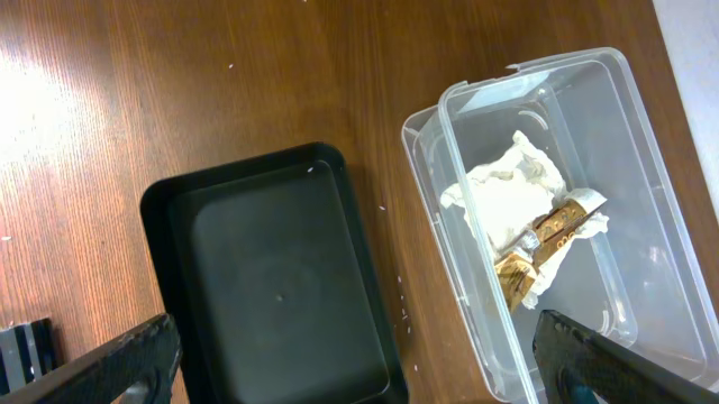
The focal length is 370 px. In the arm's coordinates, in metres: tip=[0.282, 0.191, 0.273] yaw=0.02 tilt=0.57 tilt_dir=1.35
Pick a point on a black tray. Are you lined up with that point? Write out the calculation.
Black tray: pixel (267, 281)
Going straight down, the gripper lands at: (317, 262)
Error right in the picture ≈ -0.048 m
Error up in the picture ≈ -0.019 m
Picture right, in the arm's axes = (cos(yaw), sin(yaw)) = (cos(0.02), sin(0.02)) = (1.000, 0.020)
Picture up, in the arm's axes = (-sin(yaw), cos(yaw)) = (-0.020, 1.000)
Move = error right × picture right + error up × picture up = -0.048 × (1.000, 0.020) + (-0.019) × (-0.020, 1.000) = (-0.048, -0.020) m
New position = tip + move = (0.282, 0.191) + (-0.048, -0.020) = (0.234, 0.171) m
Distance to move = √((-0.048)² + (-0.020)²) = 0.052 m
Lined up (within 0.02 m)? 0.052 ≥ 0.02, so no
